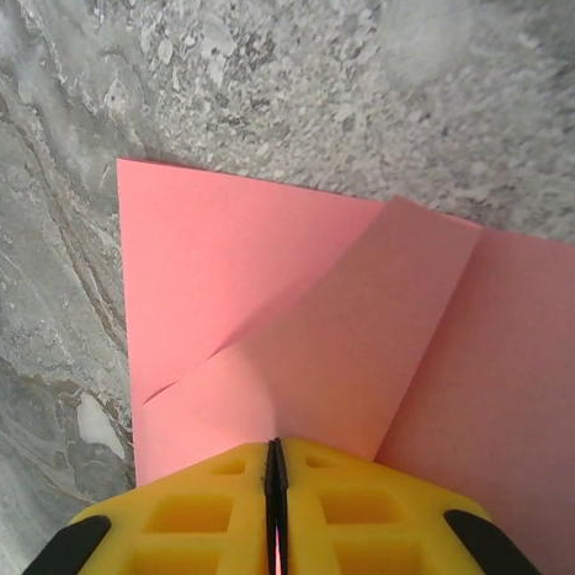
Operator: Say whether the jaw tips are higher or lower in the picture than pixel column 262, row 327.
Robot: The jaw tips are lower in the picture.
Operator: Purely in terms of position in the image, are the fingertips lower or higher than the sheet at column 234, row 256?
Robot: In the image, the fingertips appear lower than the sheet at column 234, row 256.
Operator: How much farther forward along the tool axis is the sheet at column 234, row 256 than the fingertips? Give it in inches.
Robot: The sheet at column 234, row 256 is 0.5 inches ahead.
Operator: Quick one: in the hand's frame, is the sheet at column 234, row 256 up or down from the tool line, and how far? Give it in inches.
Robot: You'd move 1.5 inches up.
